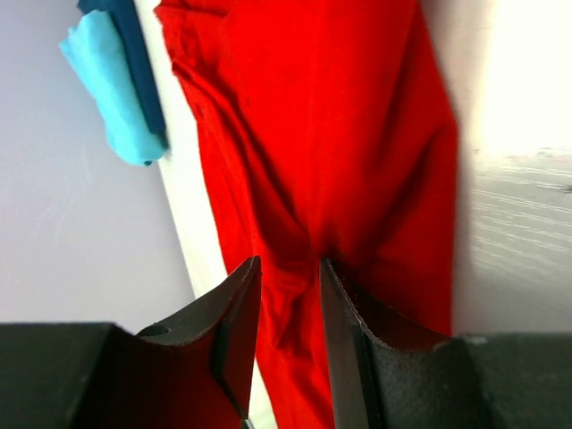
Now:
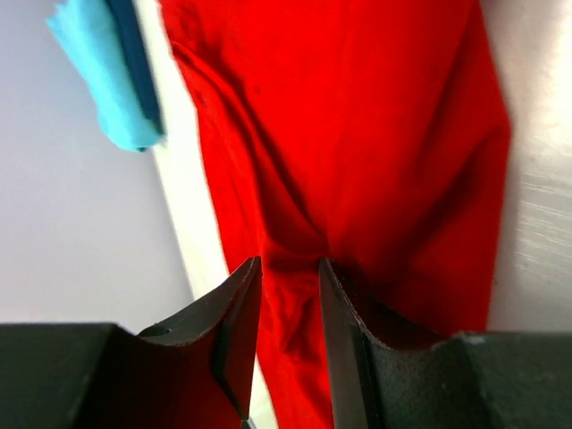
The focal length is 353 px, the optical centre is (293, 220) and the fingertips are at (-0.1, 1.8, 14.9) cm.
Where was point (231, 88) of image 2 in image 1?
[227, 101]
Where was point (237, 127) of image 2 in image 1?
[232, 136]
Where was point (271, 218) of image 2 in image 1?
[262, 220]
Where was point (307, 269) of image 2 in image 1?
[294, 267]
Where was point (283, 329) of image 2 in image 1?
[274, 326]
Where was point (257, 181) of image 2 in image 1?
[250, 186]
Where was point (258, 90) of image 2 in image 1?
[250, 101]
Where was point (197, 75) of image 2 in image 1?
[197, 90]
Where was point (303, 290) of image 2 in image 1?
[290, 288]
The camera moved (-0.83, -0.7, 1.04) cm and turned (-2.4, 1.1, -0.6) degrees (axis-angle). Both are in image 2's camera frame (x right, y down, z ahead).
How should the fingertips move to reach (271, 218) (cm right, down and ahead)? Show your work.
In image 1: (262, 220)
Lens distortion: small
Corrected for the turn = (262, 220) rotated by (2.4, -1.1, 0.6) degrees = (255, 205)
Parallax in x = 255 − 271 = -16 px
Pixels from centre = 255 − 293 = -38 px
Depth = (focal length × move right − pixels from centre × move ahead) ÷ parallax = (353 × (-0.83) − (-38) × 1.04) ÷ (-16) = (-292.99 − (-39.52)) ÷ (-16) = -253.47 ÷ (-16) = 15.8 cm
Right of the camera = (x − centre x) × depth ÷ focal length = (271 − 293) × 15.8 ÷ 353 = -1.0 cm
Down from the camera = (y − centre y) × depth ÷ focal length = (218 − 220) × 15.8 ÷ 353 = -0.1 cm
Offset = (right, down, depth) − fingertips = (-1.0, -0.1, 15.8) − (-0.1, 1.8, 14.9) = (-0.9, -1.9, 0.9) cm
Between the fingers? no
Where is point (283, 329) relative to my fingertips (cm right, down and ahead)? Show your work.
In image 1: (274, 326)
Lens distortion: small
Corrected for the turn = (274, 326) rotated by (2.4, -1.1, 0.6) degrees = (266, 310)
Parallax in y = 310 − 329 = -19 px
Pixels from centre = 310 − 220 = 90 px
Depth = (focal length × move down − pixels from centre × move ahead) ÷ parallax = (353 × (-0.7) − 90 × 1.04) ÷ (-19) = (-247.1 − 93.6) ÷ (-19) = -340.7 ÷ (-19) = 17.9 cm
Right of the camera = (x − centre x) × depth ÷ focal length = (283 − 293) × 17.9 ÷ 353 = -0.5 cm
Down from the camera = (y − centre y) × depth ÷ focal length = (329 − 220) × 17.9 ÷ 353 = 5.5 cm
Offset = (right, down, depth) − fingertips = (-0.5, 5.5, 17.9) − (-0.1, 1.8, 14.9) = (-0.4, 3.7, 3.0) cm
Between the fingers? no
